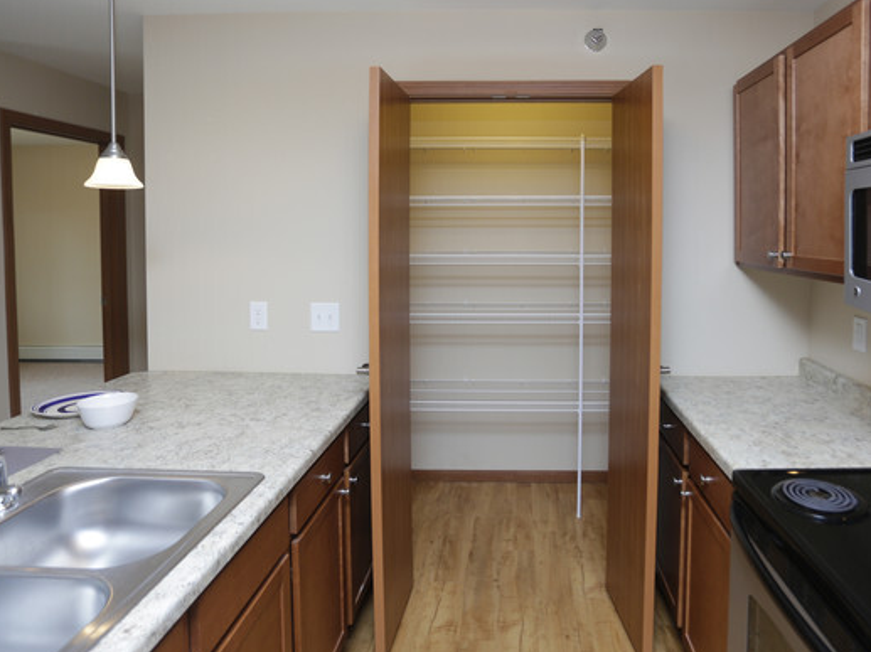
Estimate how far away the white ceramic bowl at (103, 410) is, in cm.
178.9
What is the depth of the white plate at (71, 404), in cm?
198.1
